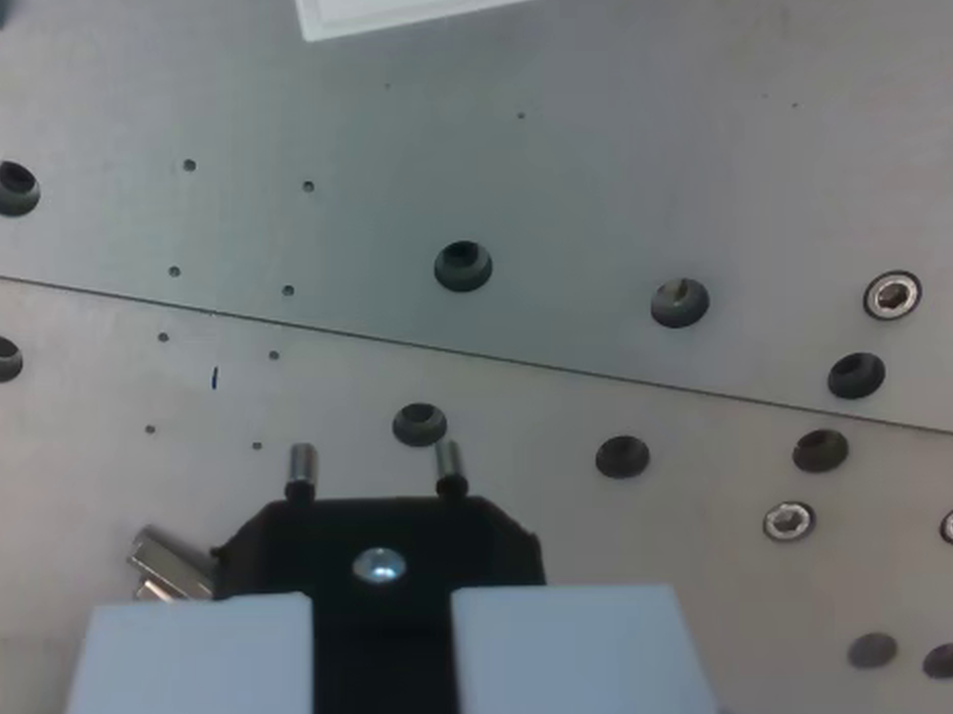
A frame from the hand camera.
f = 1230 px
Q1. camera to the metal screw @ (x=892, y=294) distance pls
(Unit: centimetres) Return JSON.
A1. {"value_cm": 39.3}

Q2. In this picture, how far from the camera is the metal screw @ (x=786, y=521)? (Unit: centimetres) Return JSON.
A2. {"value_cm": 43.6}

